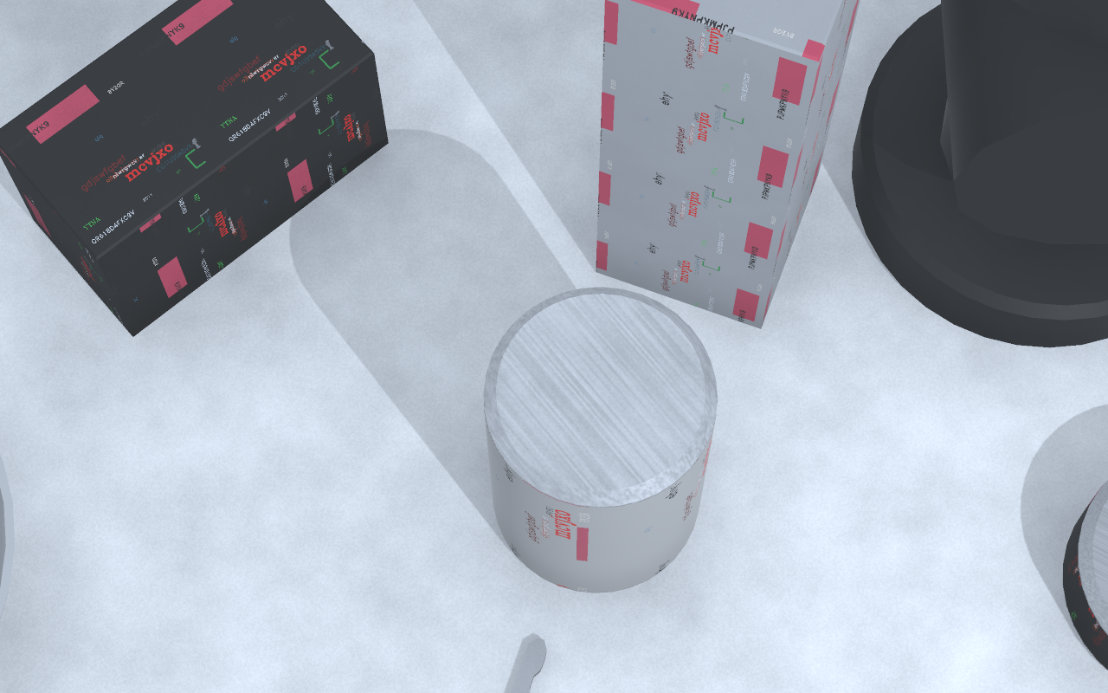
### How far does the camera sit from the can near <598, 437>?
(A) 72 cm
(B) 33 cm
(A) 72 cm

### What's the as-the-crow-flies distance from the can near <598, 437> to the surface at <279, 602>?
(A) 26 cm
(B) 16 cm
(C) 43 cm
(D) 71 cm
(B) 16 cm

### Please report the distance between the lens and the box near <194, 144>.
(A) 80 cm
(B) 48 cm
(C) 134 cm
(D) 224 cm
(A) 80 cm

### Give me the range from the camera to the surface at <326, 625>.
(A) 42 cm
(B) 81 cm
(B) 81 cm

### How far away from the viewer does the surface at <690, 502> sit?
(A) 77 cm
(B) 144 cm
(A) 77 cm

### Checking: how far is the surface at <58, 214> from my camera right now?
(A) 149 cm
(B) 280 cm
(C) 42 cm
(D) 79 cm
(D) 79 cm

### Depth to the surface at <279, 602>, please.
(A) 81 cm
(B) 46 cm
(A) 81 cm

